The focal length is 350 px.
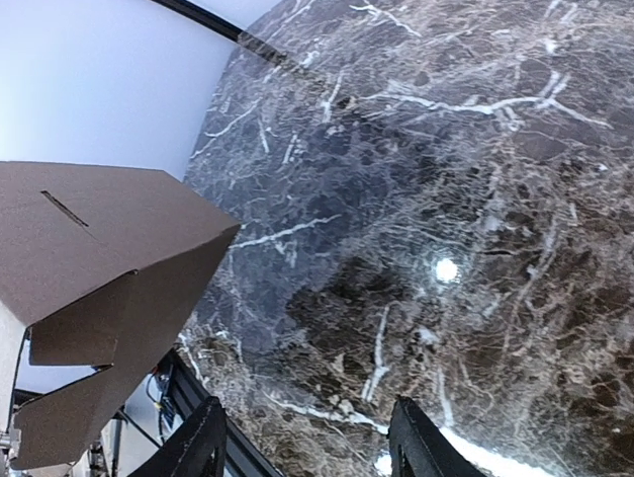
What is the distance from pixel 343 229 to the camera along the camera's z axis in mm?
294

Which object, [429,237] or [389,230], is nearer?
[429,237]

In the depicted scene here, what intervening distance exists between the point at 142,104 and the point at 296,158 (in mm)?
539

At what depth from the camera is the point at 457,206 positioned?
0.215m

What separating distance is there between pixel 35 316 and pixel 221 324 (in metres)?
0.353

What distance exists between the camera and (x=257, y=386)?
0.325 metres

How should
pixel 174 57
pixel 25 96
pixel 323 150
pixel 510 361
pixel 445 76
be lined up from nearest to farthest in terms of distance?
pixel 510 361 → pixel 445 76 → pixel 323 150 → pixel 25 96 → pixel 174 57

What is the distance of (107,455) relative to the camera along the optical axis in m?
0.790

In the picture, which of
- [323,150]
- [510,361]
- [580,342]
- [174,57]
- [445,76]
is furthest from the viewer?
[174,57]

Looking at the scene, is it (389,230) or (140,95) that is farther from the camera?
(140,95)

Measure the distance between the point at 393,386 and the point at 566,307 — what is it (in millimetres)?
121

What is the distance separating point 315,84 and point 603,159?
330 millimetres

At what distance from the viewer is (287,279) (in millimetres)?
333

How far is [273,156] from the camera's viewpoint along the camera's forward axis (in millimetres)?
422

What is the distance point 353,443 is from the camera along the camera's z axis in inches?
8.77

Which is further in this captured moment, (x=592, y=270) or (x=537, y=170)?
(x=537, y=170)

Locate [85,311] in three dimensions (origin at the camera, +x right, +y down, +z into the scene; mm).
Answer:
(-80, 25, 100)

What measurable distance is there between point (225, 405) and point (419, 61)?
1.349ft

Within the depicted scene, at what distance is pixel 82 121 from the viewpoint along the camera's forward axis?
0.609 metres

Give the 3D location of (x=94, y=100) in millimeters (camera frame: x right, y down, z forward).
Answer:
(-493, -307, 620)

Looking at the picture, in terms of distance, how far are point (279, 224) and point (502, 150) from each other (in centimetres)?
23.9

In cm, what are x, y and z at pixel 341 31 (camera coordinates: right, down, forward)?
(3.2, -26.1, 38.6)

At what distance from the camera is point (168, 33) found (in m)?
0.703
